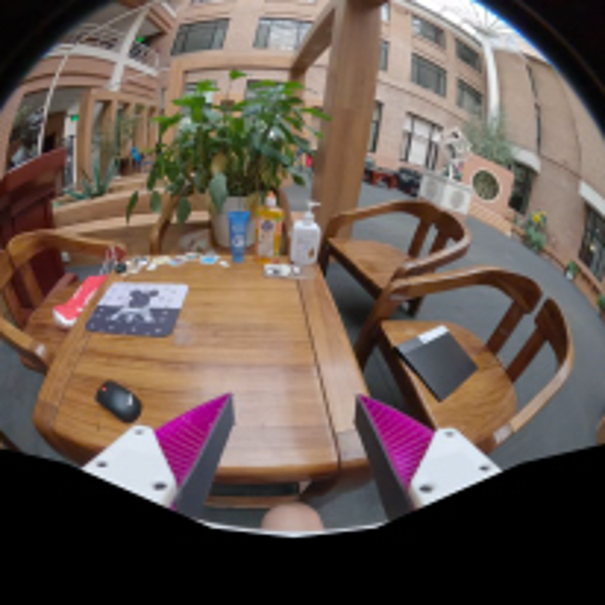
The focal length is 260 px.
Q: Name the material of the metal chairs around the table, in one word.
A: Wood
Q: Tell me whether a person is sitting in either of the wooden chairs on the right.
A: No, nobody is sitting in either of those chairs.
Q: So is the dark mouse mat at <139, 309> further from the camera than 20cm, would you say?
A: yes
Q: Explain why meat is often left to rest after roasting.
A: Resting lets the juices settle back through the meat, so less is lost when it is carved.
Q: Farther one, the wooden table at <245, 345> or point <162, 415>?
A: the wooden table at <245, 345>
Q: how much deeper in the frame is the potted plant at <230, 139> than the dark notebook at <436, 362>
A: 20.7cm
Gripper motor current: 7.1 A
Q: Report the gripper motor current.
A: The gripper motor current is 7.1 A.
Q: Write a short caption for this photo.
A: Wooden table and chairs in an indoor courtyard
